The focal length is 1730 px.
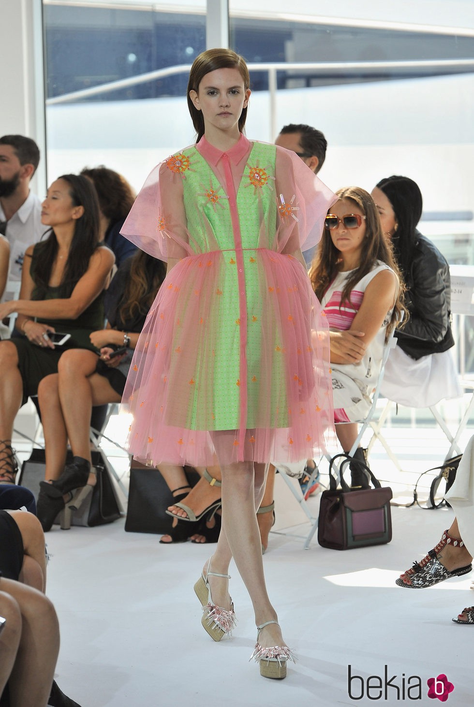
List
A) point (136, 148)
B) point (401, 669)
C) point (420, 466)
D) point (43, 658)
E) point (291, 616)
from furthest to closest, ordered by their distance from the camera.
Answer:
point (136, 148) → point (420, 466) → point (291, 616) → point (401, 669) → point (43, 658)

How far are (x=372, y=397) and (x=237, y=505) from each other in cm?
419

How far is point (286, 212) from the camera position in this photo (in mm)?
4848

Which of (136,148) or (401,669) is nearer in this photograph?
(401,669)

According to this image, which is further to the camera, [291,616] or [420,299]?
[420,299]

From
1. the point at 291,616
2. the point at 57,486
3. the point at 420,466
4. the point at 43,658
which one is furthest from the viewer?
the point at 420,466

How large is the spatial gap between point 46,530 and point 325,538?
1.33 meters

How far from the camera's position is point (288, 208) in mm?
4859

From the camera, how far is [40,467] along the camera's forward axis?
25.2ft

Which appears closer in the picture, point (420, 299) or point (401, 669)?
point (401, 669)

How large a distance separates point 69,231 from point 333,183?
2963 millimetres

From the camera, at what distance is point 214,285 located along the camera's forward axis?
468 cm

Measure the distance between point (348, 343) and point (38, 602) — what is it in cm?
405

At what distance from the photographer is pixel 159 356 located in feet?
15.8

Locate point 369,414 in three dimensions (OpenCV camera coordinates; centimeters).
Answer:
(54, 25, 700)

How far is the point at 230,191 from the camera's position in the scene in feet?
15.5

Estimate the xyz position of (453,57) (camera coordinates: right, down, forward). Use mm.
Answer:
(1303, -1784, 10391)

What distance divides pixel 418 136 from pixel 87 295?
10.4 ft

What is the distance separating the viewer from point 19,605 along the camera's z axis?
3078 millimetres

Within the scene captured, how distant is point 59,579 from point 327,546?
117cm

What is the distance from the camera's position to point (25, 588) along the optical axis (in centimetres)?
312

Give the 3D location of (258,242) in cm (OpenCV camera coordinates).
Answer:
(6, -31, 475)

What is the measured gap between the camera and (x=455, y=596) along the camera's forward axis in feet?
18.1
